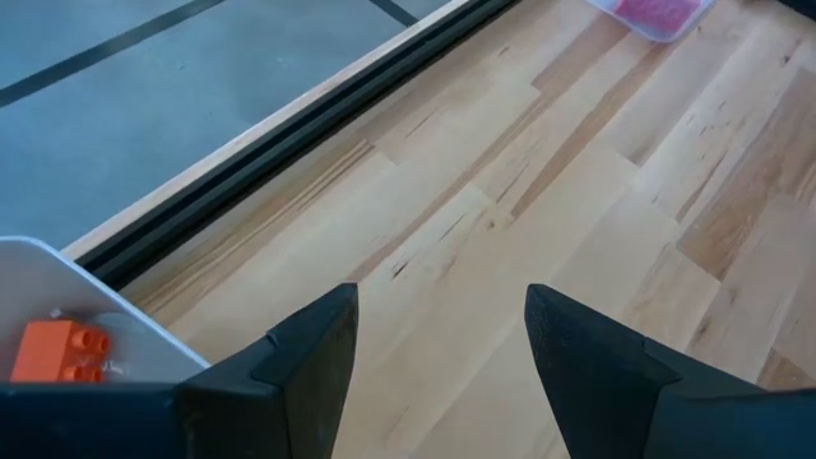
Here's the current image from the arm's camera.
Input: Shift needed to aim at the orange block, excluding any forward motion?
a: right by 18 cm; down by 6 cm
b: left by 18 cm; down by 6 cm
c: right by 18 cm; up by 6 cm
d: left by 18 cm; up by 6 cm
Output: b
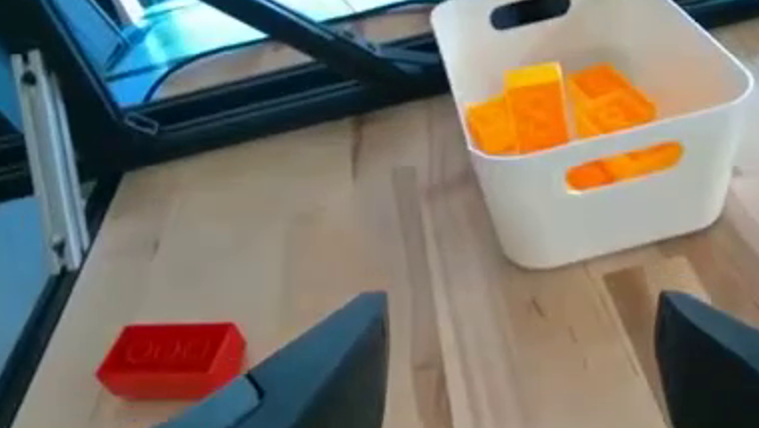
Input: Shift needed to aim at the red block at (172, 359), excluding any forward motion?
a: left by 16 cm; up by 12 cm
b: left by 16 cm; down by 12 cm
c: right by 16 cm; up by 12 cm
d: right by 16 cm; down by 12 cm
Output: b
